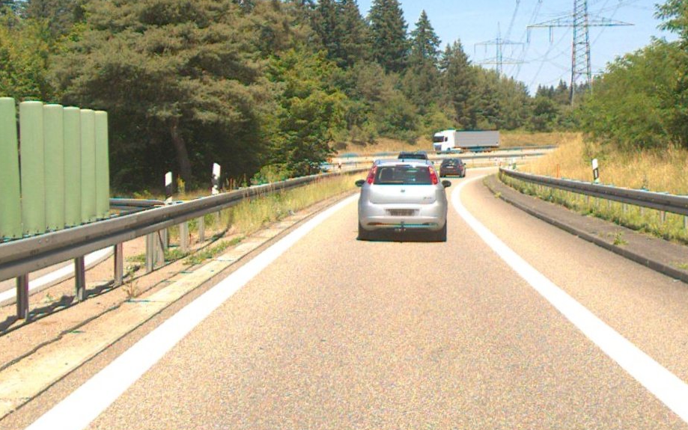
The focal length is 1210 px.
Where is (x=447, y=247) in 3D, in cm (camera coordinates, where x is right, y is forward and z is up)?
(176, 2050, -53)

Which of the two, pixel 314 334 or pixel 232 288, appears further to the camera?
pixel 232 288

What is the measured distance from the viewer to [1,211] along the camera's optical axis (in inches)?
412

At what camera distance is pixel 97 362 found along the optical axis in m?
9.01

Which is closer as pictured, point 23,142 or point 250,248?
point 23,142

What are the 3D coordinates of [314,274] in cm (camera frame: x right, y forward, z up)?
(-39, 1565, -74)

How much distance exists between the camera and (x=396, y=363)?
900 centimetres

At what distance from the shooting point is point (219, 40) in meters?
49.5

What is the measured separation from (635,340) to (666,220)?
1192cm

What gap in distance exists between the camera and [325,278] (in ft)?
50.0

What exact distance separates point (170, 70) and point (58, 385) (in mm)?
38161

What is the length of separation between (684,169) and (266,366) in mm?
29715

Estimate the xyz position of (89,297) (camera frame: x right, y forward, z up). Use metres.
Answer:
(-2.77, 13.37, -0.84)

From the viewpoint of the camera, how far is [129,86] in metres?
46.9

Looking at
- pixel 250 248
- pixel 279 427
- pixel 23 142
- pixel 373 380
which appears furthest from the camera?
pixel 250 248

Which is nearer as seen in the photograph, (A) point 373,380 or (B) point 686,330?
(A) point 373,380

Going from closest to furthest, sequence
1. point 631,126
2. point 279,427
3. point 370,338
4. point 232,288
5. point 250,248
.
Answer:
point 279,427
point 370,338
point 232,288
point 250,248
point 631,126

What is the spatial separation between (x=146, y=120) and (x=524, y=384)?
140 feet

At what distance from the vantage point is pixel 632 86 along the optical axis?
6025cm

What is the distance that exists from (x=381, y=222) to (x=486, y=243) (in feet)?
6.41

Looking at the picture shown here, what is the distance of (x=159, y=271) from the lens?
16685 mm

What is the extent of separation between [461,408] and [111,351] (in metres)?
3.19

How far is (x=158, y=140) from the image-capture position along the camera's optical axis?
1914 inches
